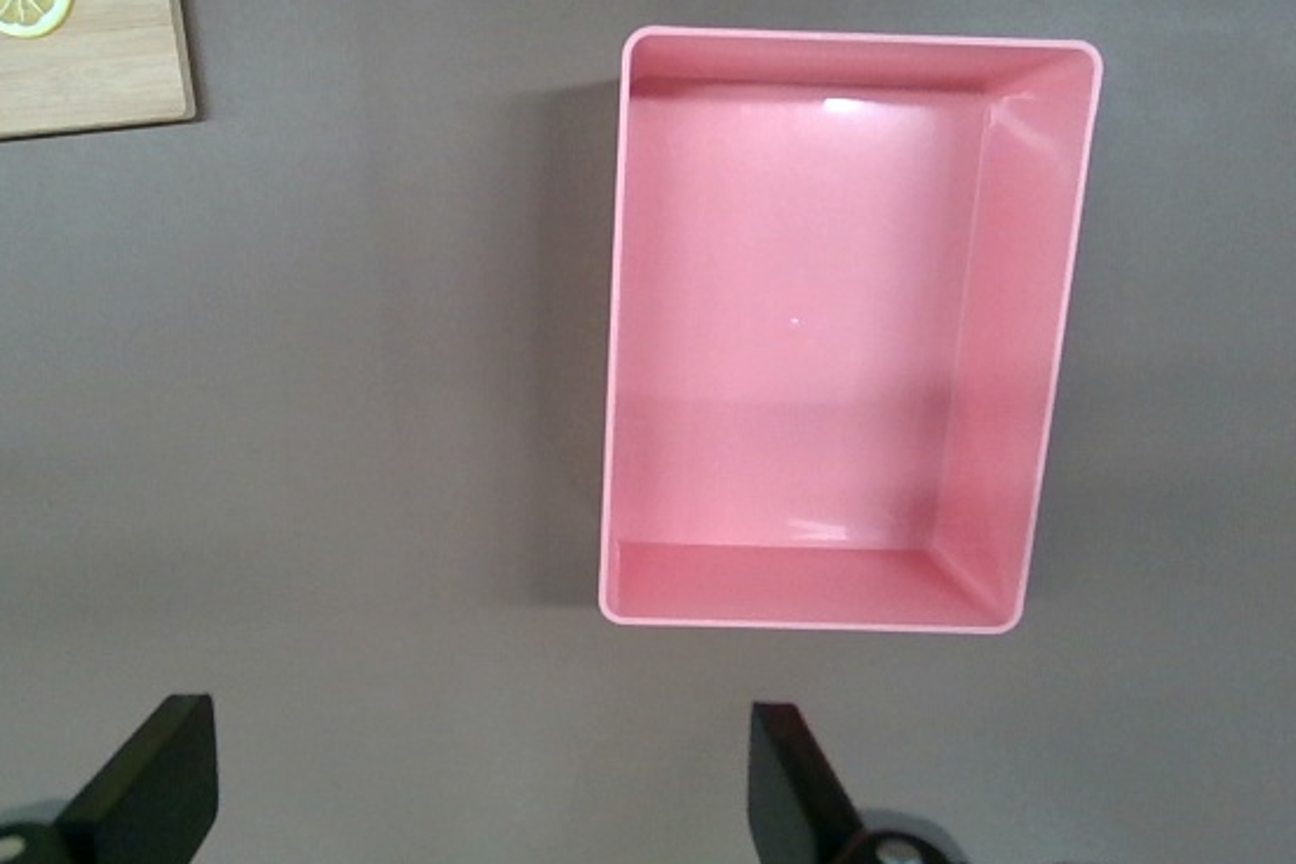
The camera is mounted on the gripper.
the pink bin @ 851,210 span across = 25.2 cm
